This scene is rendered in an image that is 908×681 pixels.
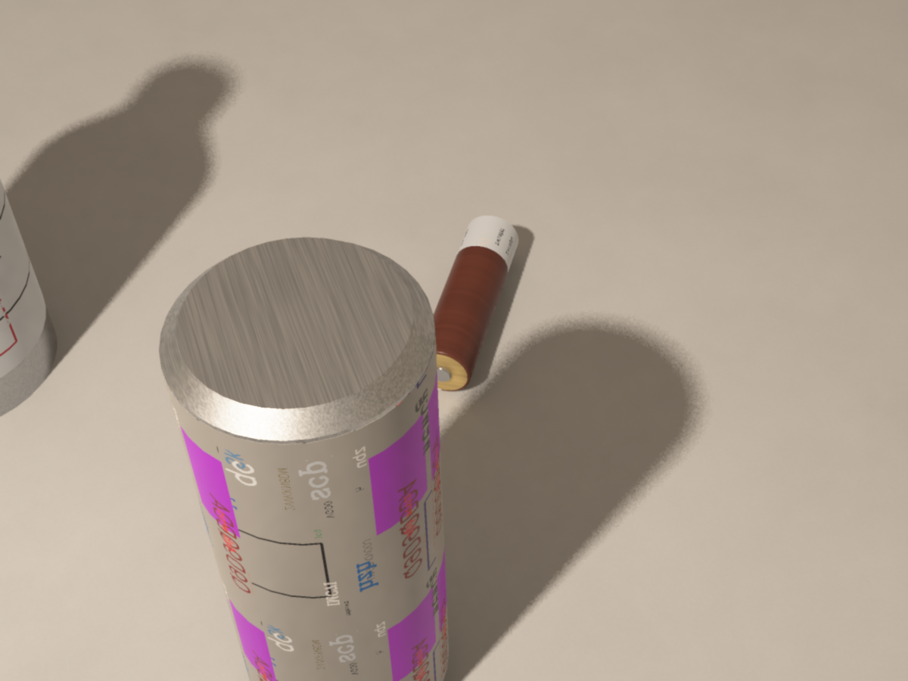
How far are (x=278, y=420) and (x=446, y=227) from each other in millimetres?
237

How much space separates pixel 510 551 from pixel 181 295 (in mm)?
150

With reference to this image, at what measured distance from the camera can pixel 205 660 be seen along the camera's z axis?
34.3 centimetres

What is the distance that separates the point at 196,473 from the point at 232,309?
0.04 meters

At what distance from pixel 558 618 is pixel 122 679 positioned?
0.387ft

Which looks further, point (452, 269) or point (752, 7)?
point (752, 7)

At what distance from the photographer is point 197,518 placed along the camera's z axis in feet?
1.23

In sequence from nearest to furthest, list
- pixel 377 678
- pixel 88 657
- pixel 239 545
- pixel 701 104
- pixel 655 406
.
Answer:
pixel 239 545 → pixel 377 678 → pixel 88 657 → pixel 655 406 → pixel 701 104

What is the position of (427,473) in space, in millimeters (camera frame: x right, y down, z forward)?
(-5, 27, 261)

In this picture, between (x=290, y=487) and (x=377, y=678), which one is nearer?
(x=290, y=487)

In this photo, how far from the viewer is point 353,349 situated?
9.33 inches

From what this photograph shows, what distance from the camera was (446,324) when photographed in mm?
400

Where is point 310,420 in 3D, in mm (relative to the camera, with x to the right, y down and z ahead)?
(-26, 14, 228)

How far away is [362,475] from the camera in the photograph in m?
0.24

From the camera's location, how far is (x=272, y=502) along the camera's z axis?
242mm

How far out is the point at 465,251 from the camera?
42.4 centimetres

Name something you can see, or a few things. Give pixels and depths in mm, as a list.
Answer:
- can (316, 457): 232 mm

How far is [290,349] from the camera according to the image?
23.7cm
